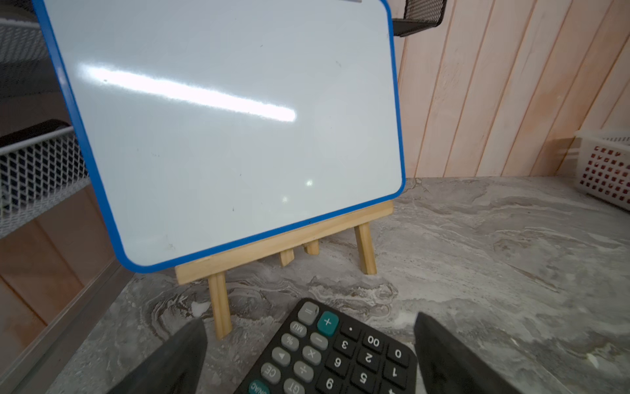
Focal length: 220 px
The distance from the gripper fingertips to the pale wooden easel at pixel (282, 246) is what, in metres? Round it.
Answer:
roughly 0.11 meters
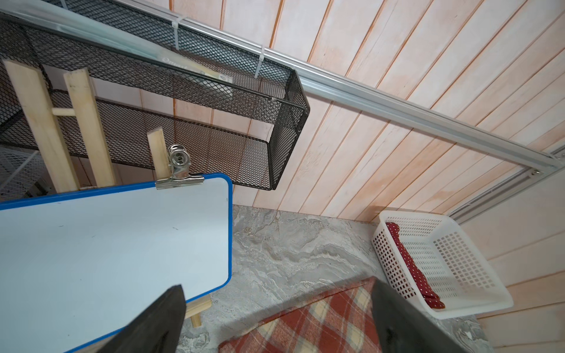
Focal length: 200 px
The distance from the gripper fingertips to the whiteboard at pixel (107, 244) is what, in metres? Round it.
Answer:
roughly 0.23 meters
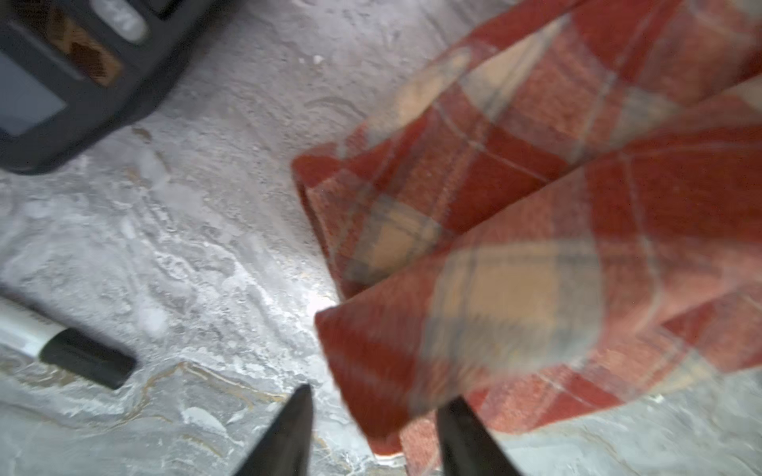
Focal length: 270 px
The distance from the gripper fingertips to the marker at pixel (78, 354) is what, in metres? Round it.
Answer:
roughly 0.16 meters
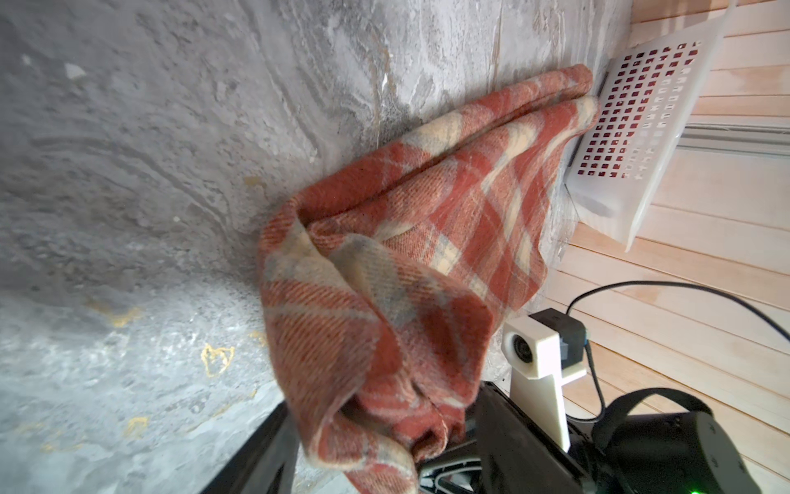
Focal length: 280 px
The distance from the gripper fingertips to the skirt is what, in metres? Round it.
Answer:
roughly 0.11 meters
